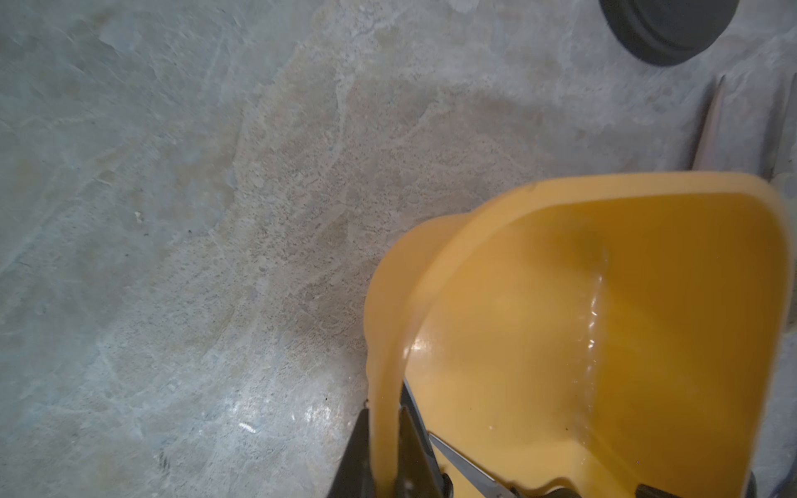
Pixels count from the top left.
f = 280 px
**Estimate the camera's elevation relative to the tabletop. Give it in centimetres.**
15.4 centimetres

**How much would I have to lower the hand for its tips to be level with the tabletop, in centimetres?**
6.2 centimetres

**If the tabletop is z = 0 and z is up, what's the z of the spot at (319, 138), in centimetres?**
0.0 centimetres

